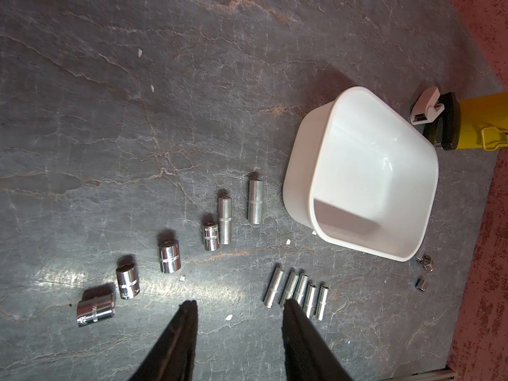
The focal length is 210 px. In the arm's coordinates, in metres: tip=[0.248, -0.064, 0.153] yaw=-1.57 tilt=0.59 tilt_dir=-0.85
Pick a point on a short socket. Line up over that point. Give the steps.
Short socket: at (168, 246)
Where the gripper would land: (177, 228)
Error right in the image ~ -0.012 m
Error up in the image ~ -0.011 m
Image right, in the arm's axes = (cos(yaw), sin(yaw)) = (cos(-1.57), sin(-1.57)) = (0.001, -1.000)
Image up, in the arm's axes = (-sin(yaw), cos(yaw)) = (1.000, 0.001)
Move = error right * image right + error up * image up = -0.012 * (0.001, -1.000) + (-0.011) * (1.000, 0.001) = (-0.011, 0.012) m
New position = tip + move = (0.248, -0.064) + (-0.011, 0.012) = (0.237, -0.052) m
Length of the move = sqrt((-0.011)**2 + 0.012**2) = 0.016 m
Already lined up (within 0.02 m)? 0.016 < 0.02, so yes
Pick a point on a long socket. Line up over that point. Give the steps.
Long socket: at (278, 274)
Where the gripper would land: (177, 228)
Error right in the image ~ 0.126 m
Error up in the image ~ -0.071 m
Image right, in the arm's axes = (cos(yaw), sin(yaw)) = (cos(-1.57), sin(-1.57)) = (0.001, -1.000)
Image up, in the arm's axes = (-sin(yaw), cos(yaw)) = (1.000, 0.001)
Move = error right * image right + error up * image up = 0.126 * (0.001, -1.000) + (-0.071) * (1.000, 0.001) = (-0.071, -0.126) m
New position = tip + move = (0.248, -0.064) + (-0.071, -0.126) = (0.177, -0.190) m
Length of the move = sqrt((-0.071)**2 + (-0.126)**2) = 0.145 m
Already lined up (within 0.02 m)? 0.145 >= 0.02, so no
